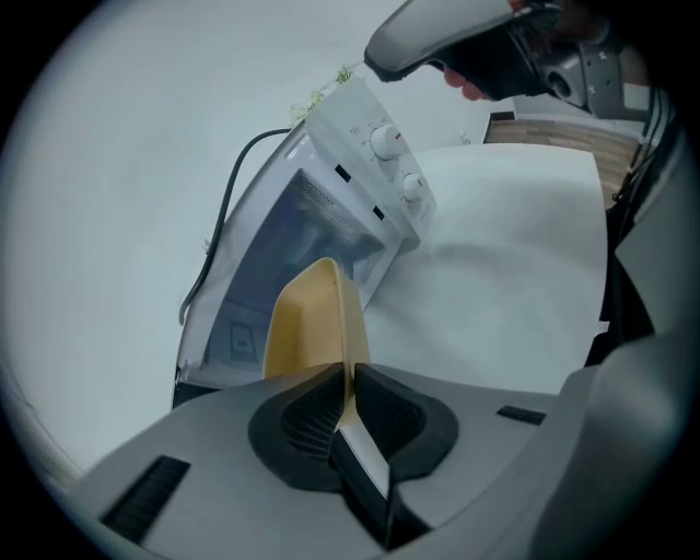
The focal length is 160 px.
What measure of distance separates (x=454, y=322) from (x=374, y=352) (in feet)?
0.472

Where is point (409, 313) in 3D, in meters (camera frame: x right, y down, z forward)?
(0.098, 0.057, 0.267)

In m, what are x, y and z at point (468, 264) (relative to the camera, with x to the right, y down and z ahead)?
(0.190, -0.025, 0.234)

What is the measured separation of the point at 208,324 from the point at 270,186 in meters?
0.172

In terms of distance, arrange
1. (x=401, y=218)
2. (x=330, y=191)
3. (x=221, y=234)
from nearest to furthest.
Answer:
(x=221, y=234)
(x=330, y=191)
(x=401, y=218)

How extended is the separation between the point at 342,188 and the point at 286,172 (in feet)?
0.241

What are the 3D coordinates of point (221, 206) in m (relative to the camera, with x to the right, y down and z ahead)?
(-0.130, -0.074, 0.133)

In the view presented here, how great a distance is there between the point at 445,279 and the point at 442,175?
0.244 m

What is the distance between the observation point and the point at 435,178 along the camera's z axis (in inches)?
12.31

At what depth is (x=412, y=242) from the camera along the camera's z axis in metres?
0.299

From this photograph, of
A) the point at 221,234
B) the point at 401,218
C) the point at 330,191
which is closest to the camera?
the point at 221,234

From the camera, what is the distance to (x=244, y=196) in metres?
0.140

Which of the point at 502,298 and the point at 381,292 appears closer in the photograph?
the point at 502,298

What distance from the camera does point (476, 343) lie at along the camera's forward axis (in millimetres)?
197

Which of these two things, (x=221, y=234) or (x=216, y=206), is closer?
(x=221, y=234)

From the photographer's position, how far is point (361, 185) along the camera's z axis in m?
0.202

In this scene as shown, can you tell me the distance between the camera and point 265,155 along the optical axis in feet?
1.153

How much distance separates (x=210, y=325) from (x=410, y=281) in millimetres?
302

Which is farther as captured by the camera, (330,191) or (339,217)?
(339,217)

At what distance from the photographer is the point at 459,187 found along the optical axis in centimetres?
27.5

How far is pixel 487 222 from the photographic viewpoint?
23.0cm

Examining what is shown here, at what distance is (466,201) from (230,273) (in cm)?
39.2

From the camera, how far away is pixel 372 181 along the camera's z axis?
190mm
